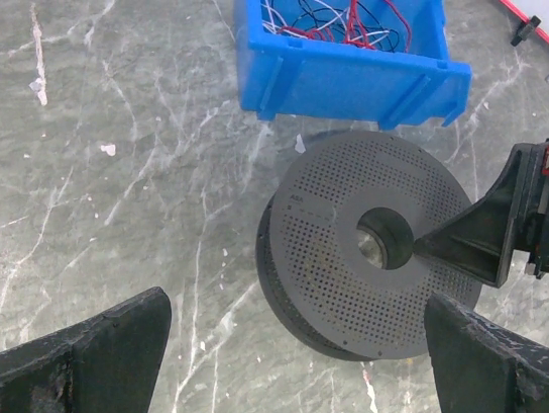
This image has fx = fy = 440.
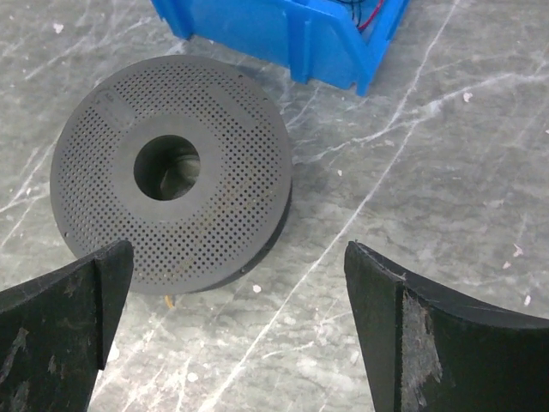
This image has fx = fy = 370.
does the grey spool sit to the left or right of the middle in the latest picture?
left

